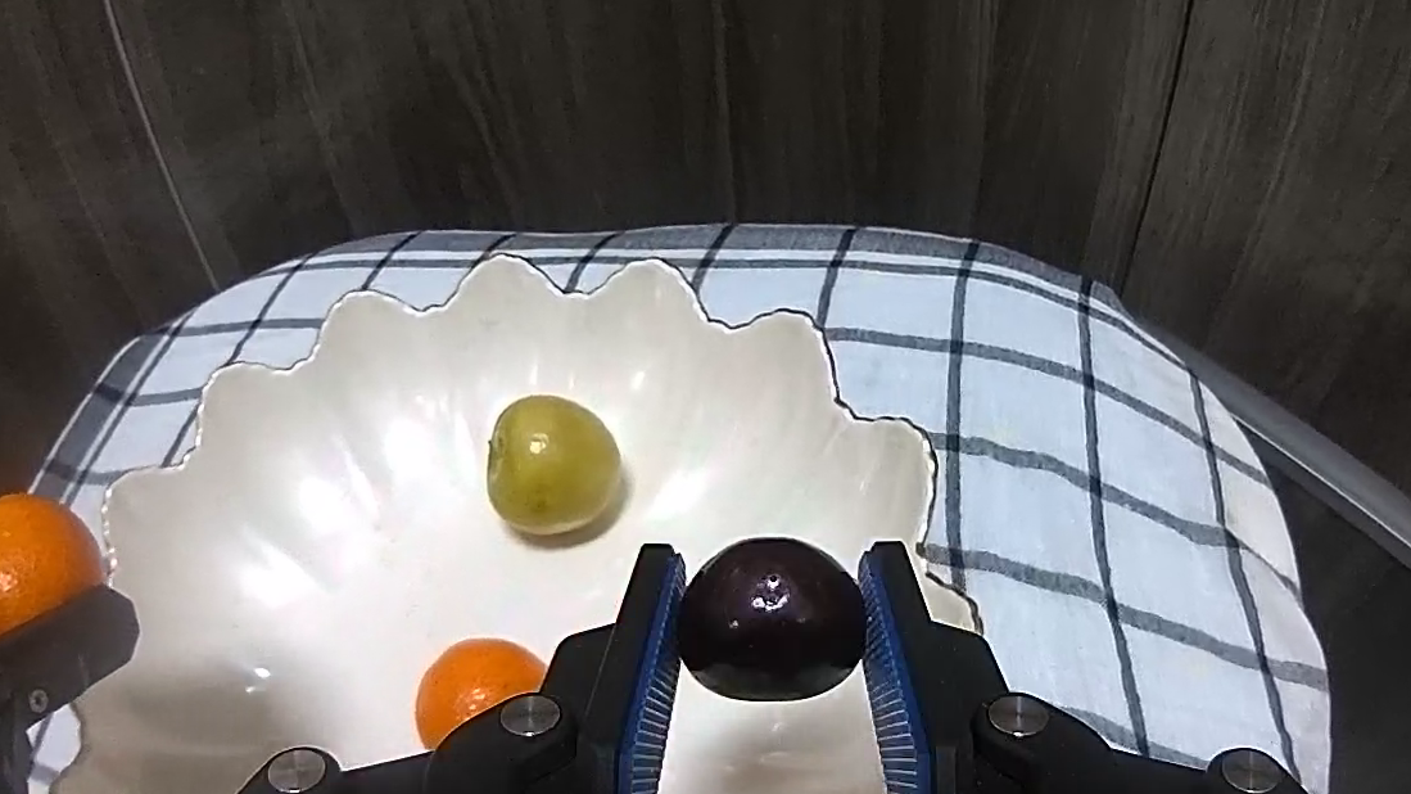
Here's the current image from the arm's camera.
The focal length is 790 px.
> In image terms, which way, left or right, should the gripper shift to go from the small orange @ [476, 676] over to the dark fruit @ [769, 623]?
right
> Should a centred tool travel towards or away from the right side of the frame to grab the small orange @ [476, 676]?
away from
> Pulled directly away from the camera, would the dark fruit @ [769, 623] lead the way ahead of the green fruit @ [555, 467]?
no
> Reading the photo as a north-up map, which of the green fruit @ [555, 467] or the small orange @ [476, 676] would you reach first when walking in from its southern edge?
the small orange
